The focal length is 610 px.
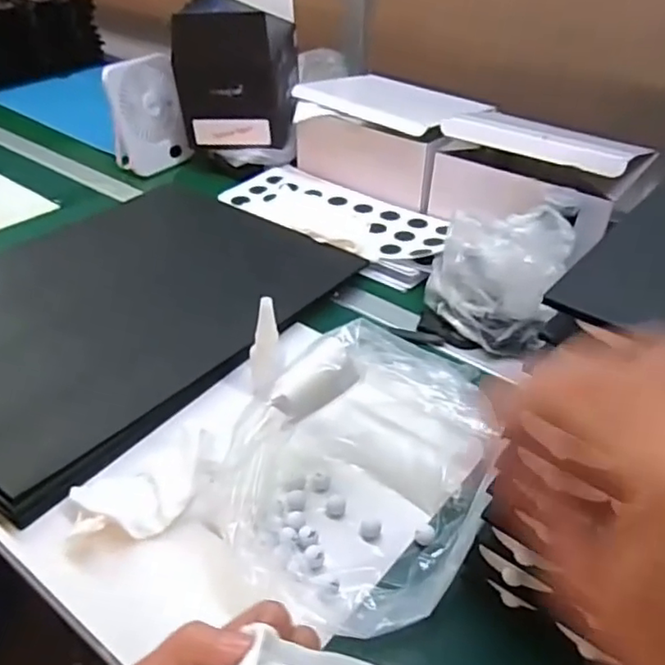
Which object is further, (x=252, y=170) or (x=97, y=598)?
(x=252, y=170)

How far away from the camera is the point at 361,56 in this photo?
120.1cm

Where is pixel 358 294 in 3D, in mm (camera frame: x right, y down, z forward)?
(33, -44, 778)

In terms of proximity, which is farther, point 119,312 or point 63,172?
point 63,172

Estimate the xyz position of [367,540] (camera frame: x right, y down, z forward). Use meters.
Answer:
(0.029, 0.170, 0.480)

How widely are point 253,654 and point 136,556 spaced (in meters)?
0.252

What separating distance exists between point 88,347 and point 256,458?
349mm

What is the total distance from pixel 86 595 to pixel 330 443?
0.238 m

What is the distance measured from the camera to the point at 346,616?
16.45 inches

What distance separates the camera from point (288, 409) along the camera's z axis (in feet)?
1.523

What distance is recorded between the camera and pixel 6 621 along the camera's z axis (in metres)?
1.211

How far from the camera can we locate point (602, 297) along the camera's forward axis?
292mm

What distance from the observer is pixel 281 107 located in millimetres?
1000

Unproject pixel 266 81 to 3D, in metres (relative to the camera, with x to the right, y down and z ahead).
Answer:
(-0.100, -0.372, 0.970)

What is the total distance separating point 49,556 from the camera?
1.530ft

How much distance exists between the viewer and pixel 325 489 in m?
0.523

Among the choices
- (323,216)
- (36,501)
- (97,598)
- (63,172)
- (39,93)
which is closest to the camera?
(97,598)

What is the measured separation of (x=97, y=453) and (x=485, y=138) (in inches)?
24.44

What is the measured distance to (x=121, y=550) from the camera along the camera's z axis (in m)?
0.472

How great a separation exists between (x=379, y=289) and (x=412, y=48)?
1167 millimetres

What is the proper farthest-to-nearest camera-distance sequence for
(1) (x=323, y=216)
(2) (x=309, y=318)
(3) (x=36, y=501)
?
(1) (x=323, y=216) > (2) (x=309, y=318) > (3) (x=36, y=501)

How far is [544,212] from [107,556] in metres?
0.569
